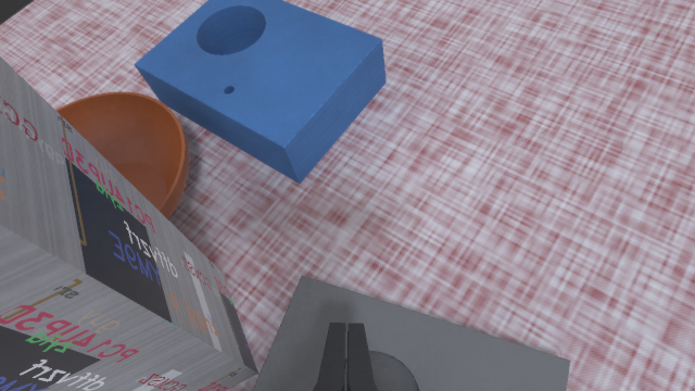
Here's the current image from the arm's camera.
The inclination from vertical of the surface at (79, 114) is 18°.
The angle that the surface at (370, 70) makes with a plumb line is 0°.
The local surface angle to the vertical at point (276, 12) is 90°.
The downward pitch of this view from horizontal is 59°.
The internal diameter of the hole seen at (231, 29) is 1.5 inches.
